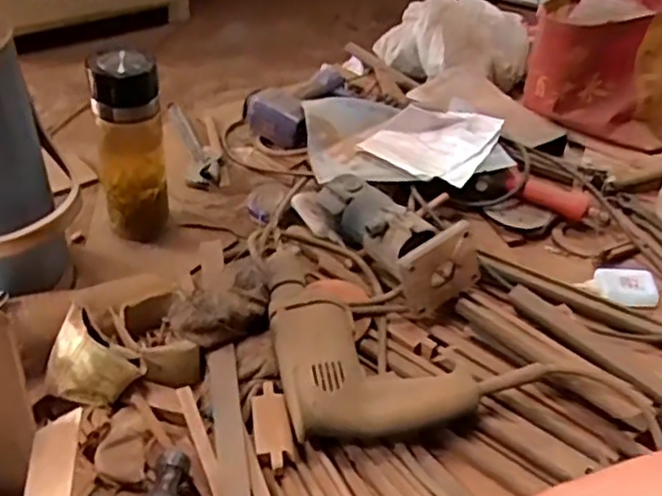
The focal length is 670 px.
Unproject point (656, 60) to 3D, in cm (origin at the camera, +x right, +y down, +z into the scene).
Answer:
(50.9, -29.4, 105.0)

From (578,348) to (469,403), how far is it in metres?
0.19

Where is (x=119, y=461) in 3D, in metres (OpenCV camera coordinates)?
(-0.189, 0.191, 0.601)

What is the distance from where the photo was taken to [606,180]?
1023 millimetres

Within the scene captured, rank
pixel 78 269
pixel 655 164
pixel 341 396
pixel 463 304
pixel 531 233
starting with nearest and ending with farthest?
1. pixel 341 396
2. pixel 463 304
3. pixel 78 269
4. pixel 531 233
5. pixel 655 164

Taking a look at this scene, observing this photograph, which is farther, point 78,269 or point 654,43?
point 654,43

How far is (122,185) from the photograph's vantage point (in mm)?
811

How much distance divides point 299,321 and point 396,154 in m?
0.34

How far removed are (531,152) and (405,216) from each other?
1.165 ft

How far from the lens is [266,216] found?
2.860ft

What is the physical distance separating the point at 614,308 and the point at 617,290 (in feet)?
0.13

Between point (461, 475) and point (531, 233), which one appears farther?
point (531, 233)

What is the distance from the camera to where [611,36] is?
3.384ft

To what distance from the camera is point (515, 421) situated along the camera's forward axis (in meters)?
0.64

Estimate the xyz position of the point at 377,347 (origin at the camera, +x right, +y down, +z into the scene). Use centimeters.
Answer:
(4.9, 10.5, 71.0)

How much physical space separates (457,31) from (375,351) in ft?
2.09

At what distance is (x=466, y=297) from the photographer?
29.13 inches

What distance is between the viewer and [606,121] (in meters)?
1.11

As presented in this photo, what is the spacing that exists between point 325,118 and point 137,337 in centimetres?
42.9

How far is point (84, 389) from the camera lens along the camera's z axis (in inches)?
24.06

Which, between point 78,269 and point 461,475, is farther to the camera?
point 78,269

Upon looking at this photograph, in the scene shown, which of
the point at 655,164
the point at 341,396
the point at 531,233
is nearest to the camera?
the point at 341,396

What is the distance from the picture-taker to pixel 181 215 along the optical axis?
0.88 meters
